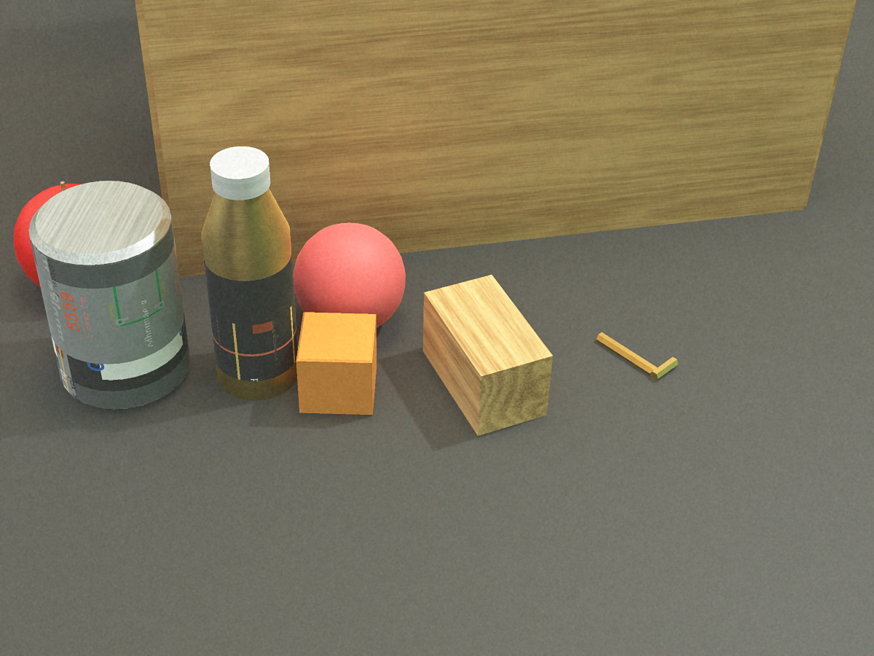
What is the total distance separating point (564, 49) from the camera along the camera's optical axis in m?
0.800

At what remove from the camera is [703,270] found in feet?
2.843

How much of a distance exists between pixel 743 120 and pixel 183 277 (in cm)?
37.1

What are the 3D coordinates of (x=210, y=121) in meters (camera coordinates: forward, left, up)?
(0.783, 0.132, 0.120)

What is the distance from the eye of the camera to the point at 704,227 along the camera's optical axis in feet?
2.960

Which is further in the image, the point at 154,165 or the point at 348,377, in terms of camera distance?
the point at 154,165

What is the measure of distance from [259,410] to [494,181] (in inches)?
8.49

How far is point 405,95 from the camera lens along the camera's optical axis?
79.8 cm

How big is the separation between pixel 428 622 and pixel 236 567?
10.2 cm

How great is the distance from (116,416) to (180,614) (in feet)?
0.482

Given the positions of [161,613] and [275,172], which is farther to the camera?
[275,172]

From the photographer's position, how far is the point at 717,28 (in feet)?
2.665

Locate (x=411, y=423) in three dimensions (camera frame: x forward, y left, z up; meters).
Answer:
(0.755, 0.014, -0.053)

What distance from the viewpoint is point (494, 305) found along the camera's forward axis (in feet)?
2.509

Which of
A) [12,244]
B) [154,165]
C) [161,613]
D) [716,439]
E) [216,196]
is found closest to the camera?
[161,613]

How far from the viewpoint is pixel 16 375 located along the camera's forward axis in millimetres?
778

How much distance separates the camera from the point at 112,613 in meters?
0.651
